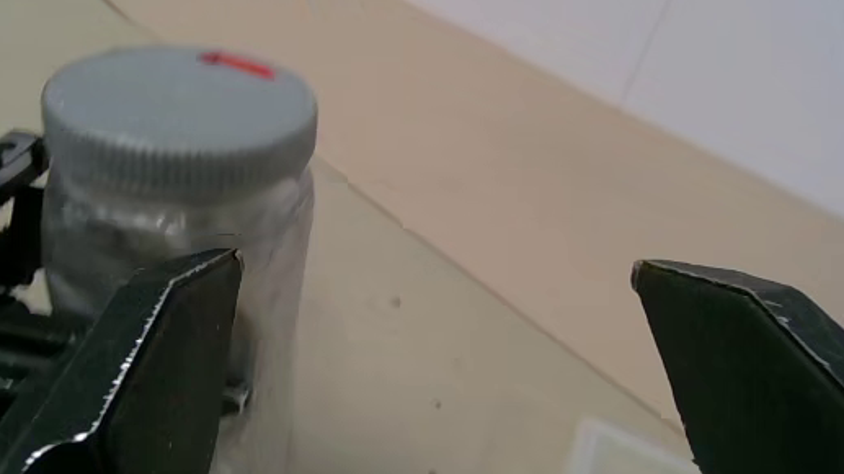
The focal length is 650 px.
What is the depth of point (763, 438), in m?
0.07
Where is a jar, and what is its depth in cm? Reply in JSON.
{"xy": [180, 147], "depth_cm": 11.0}
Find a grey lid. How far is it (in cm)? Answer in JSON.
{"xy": [159, 120], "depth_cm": 11.3}
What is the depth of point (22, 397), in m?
0.06
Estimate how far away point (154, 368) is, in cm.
6.8
